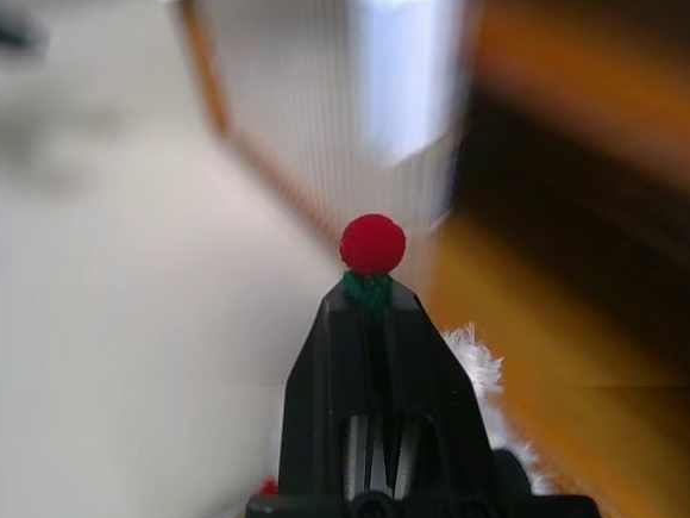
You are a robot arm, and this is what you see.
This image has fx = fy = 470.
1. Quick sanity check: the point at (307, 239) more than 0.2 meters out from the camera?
yep
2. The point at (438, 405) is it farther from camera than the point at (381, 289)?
nope
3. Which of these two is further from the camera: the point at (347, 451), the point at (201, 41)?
the point at (201, 41)
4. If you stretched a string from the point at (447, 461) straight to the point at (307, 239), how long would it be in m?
roughly 0.275 meters
